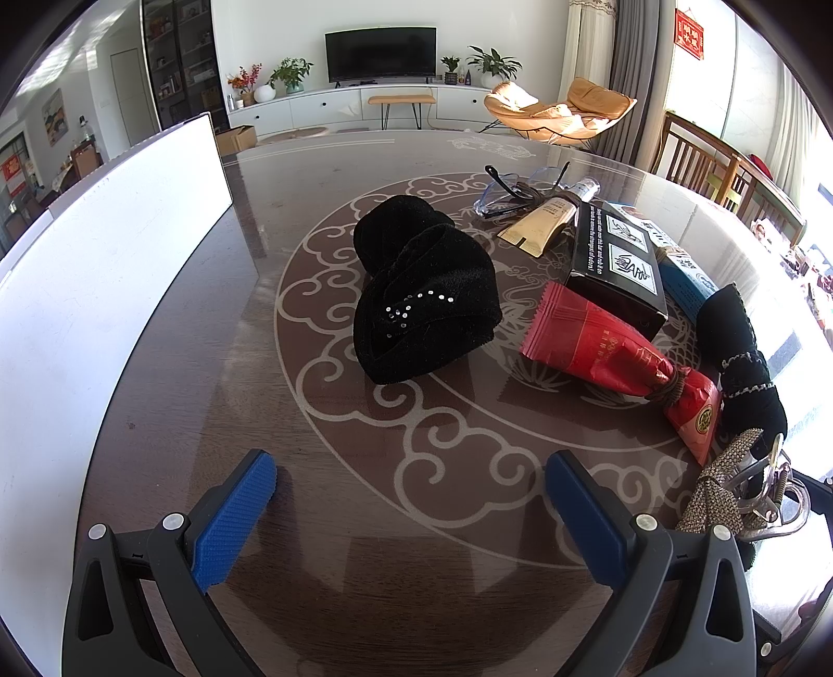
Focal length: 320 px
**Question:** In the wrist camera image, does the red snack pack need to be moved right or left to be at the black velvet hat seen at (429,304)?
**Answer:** left

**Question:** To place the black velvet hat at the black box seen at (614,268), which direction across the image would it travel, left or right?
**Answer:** right

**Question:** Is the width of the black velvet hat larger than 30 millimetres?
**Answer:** yes

